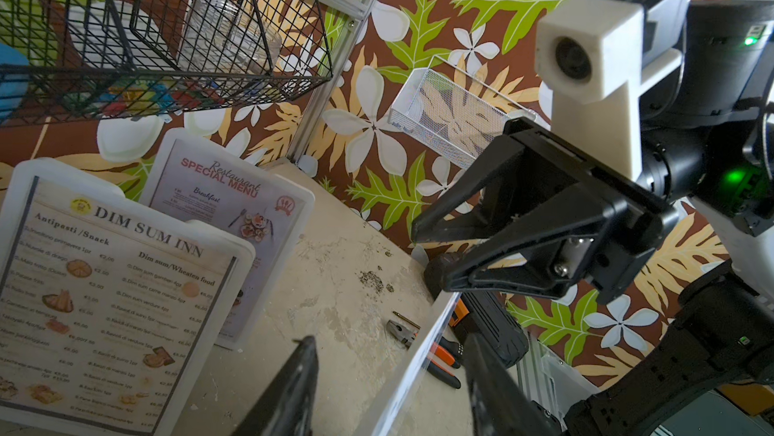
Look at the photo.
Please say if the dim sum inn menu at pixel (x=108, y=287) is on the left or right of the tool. Left for the dim sum inn menu at pixel (x=108, y=287).
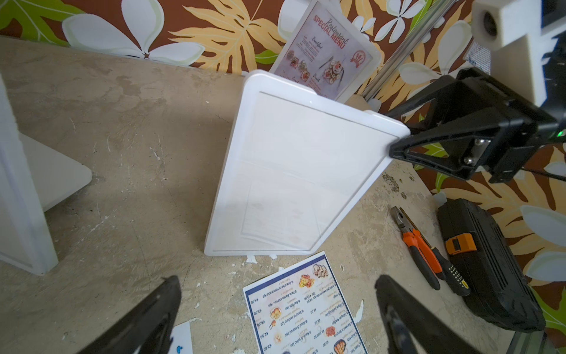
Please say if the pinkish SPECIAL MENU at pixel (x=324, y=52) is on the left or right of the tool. Right for the pinkish SPECIAL MENU at pixel (x=324, y=52).
